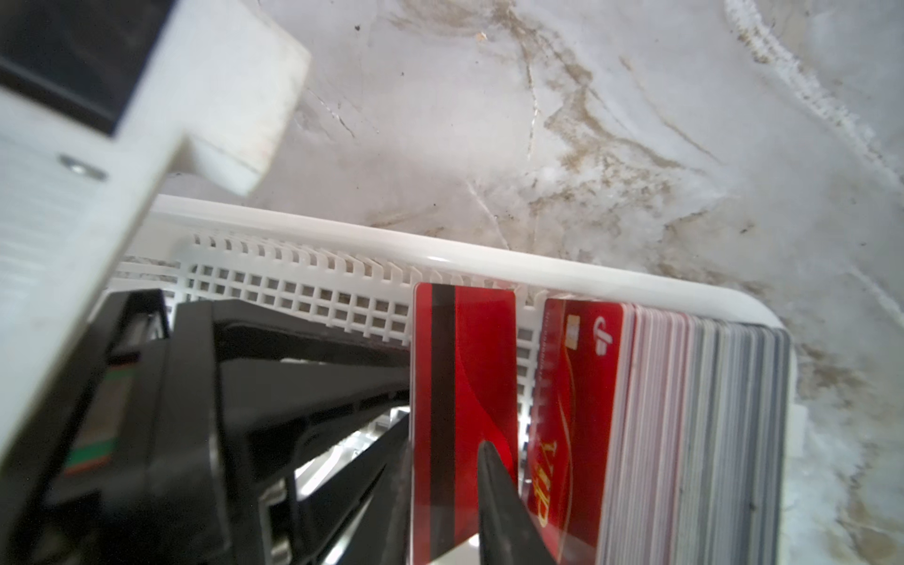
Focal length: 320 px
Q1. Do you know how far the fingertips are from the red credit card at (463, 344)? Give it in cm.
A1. 3.3

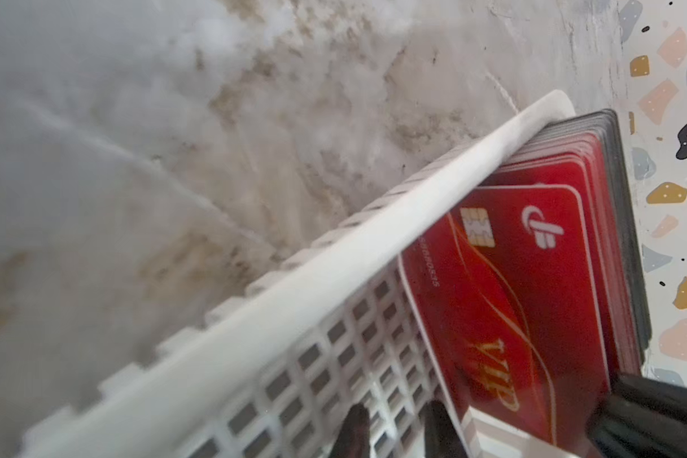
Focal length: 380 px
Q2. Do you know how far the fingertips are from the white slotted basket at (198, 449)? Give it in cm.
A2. 4.5

